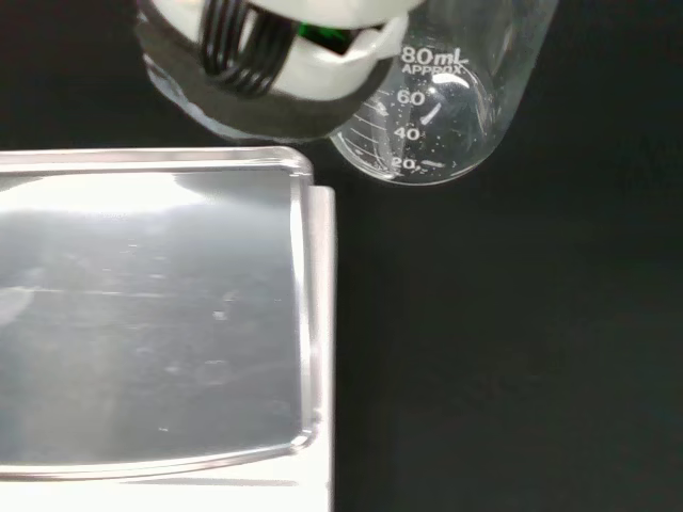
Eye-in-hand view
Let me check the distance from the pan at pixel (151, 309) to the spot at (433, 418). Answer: about 14.8 centimetres
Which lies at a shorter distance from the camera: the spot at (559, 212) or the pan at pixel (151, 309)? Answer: the pan at pixel (151, 309)
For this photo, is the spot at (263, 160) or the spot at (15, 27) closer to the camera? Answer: the spot at (263, 160)
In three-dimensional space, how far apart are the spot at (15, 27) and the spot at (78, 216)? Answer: about 17.7 centimetres
